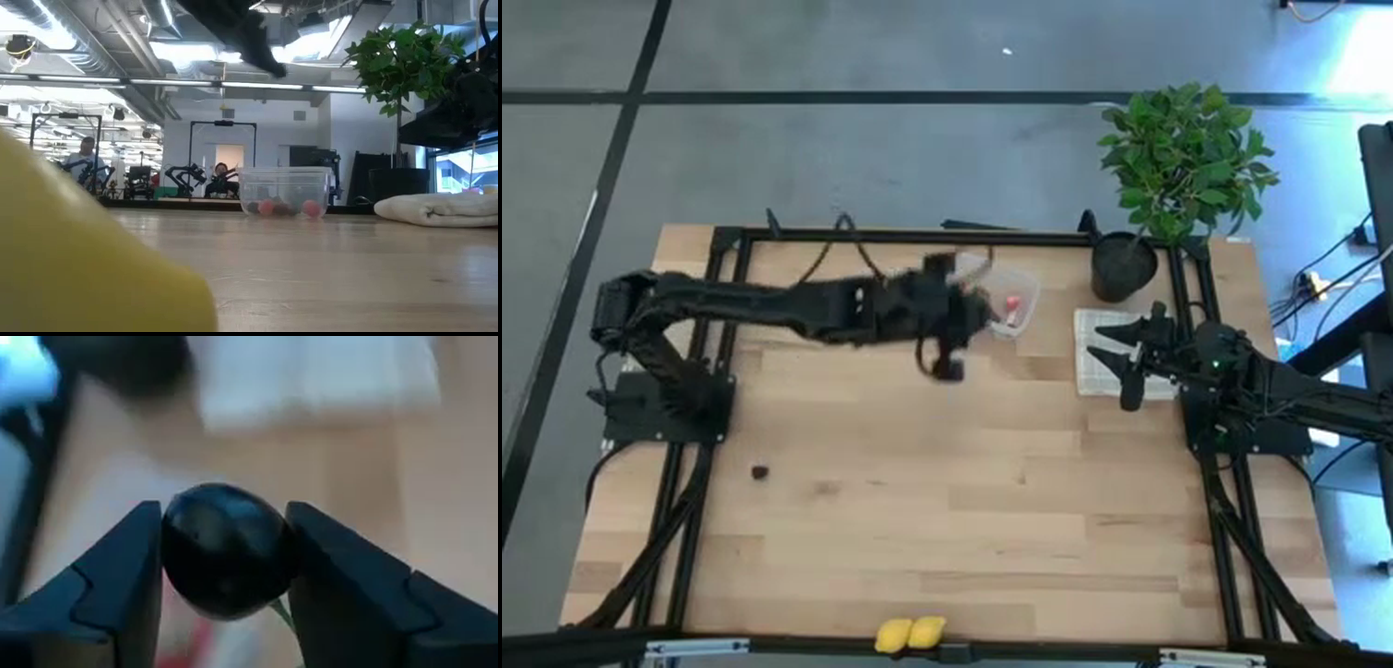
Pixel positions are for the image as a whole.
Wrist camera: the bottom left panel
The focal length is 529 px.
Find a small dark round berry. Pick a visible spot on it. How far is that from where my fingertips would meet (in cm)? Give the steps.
Where the fingertips would meet: pixel (227, 525), depth ≈ 11.0 cm
Small dark round berry: pixel (224, 553), depth ≈ 9.2 cm
Ahead = object depth - fingertip depth = 9.2 - 11.0 = -1.8 cm
Right of the fingertips ≈ -0.2 cm
Down from the fingertips ≈ 0.2 cm
Total distance = √(ahead² + right² + down²) = √((-1.8)² + (-0.2)² + 0.2²) = 1.8 cm
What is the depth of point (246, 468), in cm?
38.8
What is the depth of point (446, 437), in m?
0.333
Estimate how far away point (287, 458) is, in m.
0.377
